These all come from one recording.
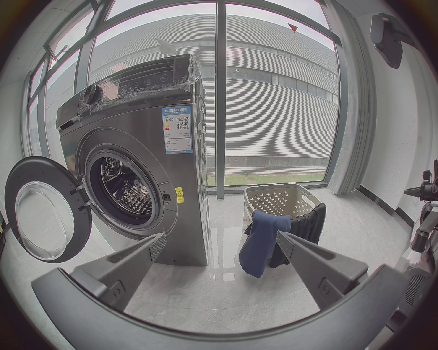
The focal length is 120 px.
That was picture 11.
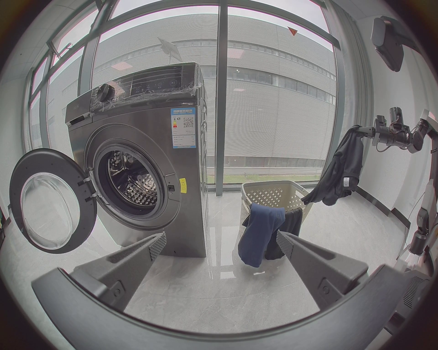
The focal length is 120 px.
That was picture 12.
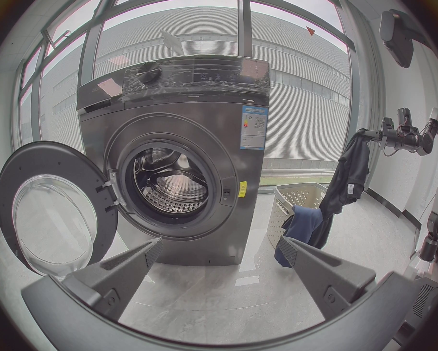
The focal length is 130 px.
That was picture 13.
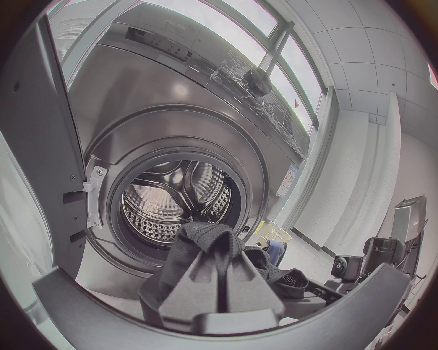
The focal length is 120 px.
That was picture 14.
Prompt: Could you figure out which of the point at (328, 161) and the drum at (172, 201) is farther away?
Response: the point at (328, 161)

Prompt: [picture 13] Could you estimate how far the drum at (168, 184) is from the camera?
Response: 677 millimetres

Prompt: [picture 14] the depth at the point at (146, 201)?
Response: 460 millimetres

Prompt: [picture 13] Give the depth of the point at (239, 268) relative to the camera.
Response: 558 millimetres

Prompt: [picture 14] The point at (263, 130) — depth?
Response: 237 millimetres

